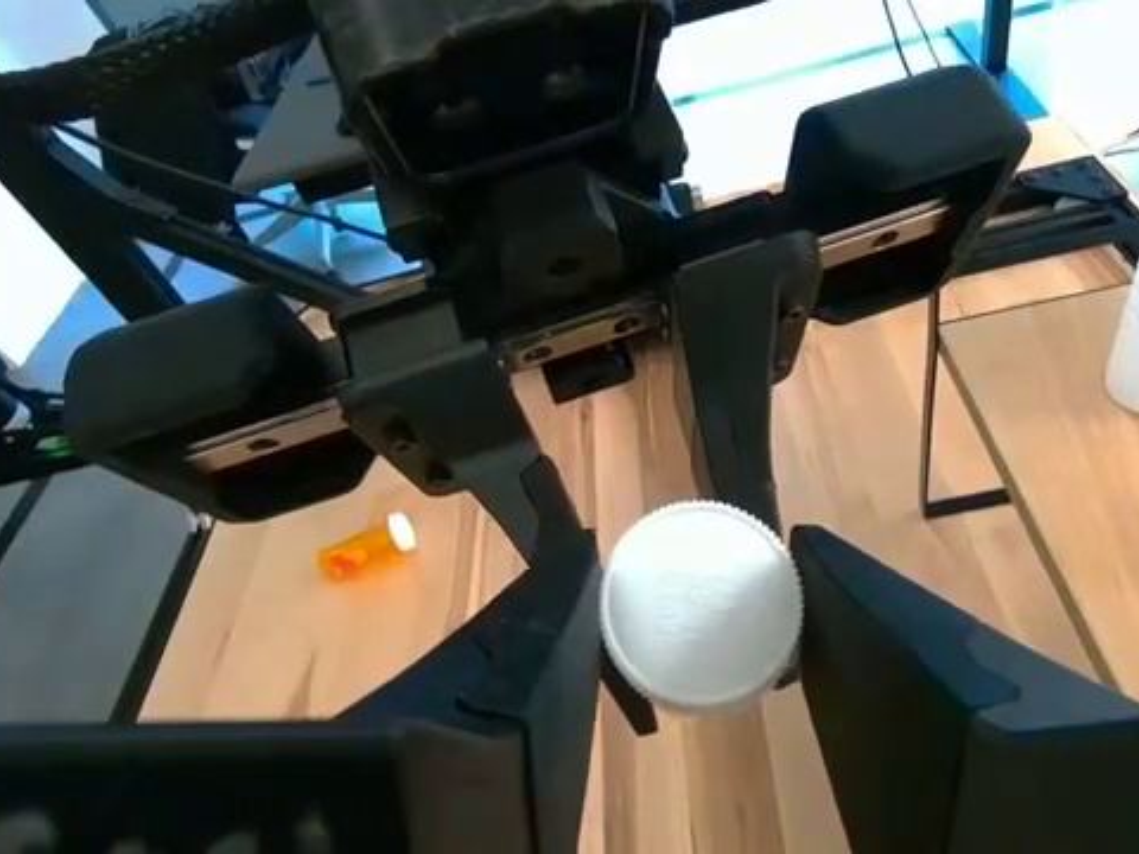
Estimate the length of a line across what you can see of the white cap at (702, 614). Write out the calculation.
Actual span ≈ 2.6 cm
Edge pixels: (702, 501), (702, 712)
Apparent span = 712 - 501 = 211 px
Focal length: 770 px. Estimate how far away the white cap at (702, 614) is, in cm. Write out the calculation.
Distance = focal length * actual span / apparent span = 770 * 2.6 / 211 = 9.5 cm
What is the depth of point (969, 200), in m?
0.16
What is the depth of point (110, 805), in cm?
3.6
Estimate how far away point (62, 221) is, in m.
0.52
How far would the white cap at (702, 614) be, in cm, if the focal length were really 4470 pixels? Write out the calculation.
Distance = focal length * actual span / apparent span = 4470 * 2.6 / 211 = 55.1 cm
